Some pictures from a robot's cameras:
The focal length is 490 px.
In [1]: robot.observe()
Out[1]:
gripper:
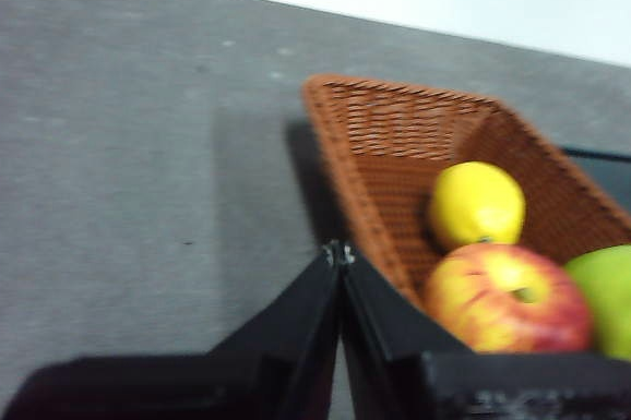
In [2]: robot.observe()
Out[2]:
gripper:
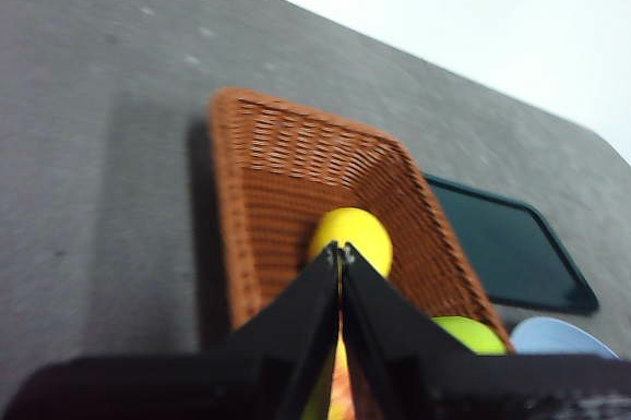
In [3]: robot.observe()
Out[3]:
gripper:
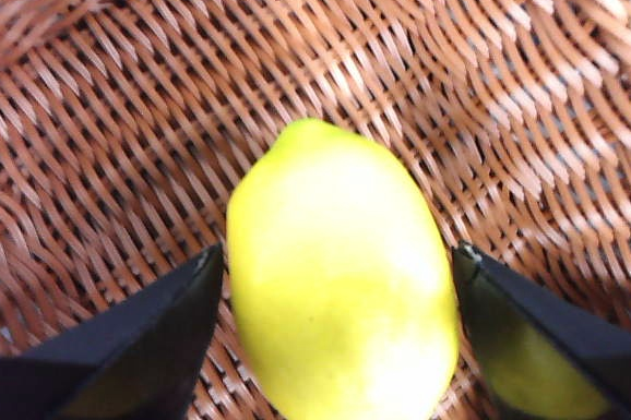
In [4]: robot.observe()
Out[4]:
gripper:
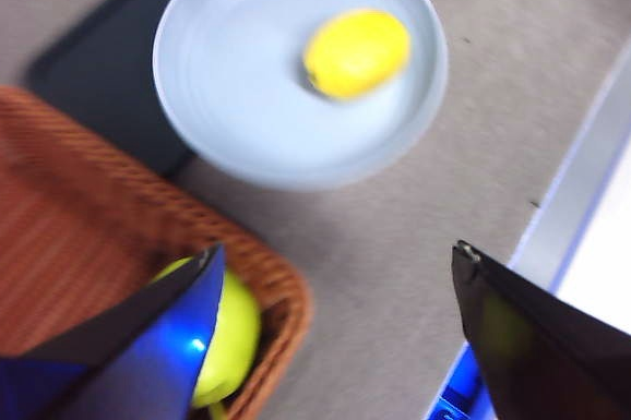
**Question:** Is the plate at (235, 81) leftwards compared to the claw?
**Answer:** Yes.

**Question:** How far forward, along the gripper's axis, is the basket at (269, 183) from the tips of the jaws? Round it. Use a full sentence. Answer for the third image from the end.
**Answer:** The approach-axis offset between the TCP and the basket at (269, 183) is 26 centimetres.

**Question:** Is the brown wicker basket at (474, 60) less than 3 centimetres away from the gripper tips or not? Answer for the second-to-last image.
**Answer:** No.

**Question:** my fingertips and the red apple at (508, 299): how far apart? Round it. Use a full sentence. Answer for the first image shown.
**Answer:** Distance from the claw tips to the red apple at (508, 299) is estimated at 11 centimetres.

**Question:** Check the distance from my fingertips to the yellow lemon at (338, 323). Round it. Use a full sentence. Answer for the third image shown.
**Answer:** Measured from the fingertips, the yellow lemon at (338, 323) is 3 centimetres away.

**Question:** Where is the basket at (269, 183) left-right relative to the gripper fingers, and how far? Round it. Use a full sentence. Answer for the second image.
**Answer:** Seen from the wrist camera, the basket at (269, 183) is offset from the fingertips by 6 centimetres to the left.

